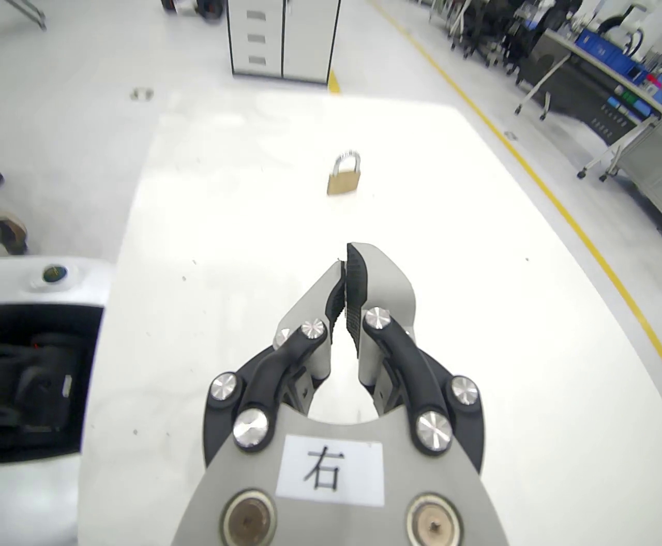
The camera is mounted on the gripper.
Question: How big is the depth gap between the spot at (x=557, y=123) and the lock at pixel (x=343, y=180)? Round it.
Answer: 2.4 meters behind.

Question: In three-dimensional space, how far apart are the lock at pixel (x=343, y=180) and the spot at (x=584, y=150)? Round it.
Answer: The distance is about 3.4 meters.

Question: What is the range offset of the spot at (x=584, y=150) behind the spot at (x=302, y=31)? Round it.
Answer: The spot at (x=584, y=150) is farther by 0.7 meters.

